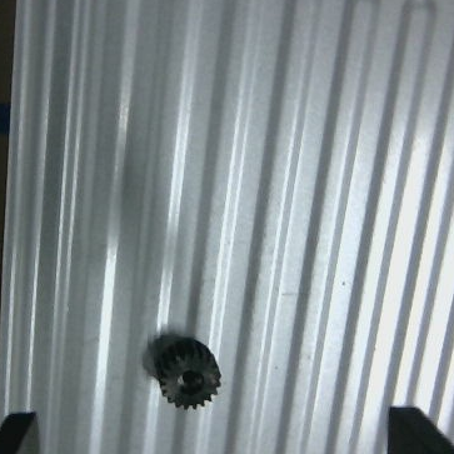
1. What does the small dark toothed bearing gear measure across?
To fit around the small dark toothed bearing gear, the fingers should spread 2.1 centimetres.
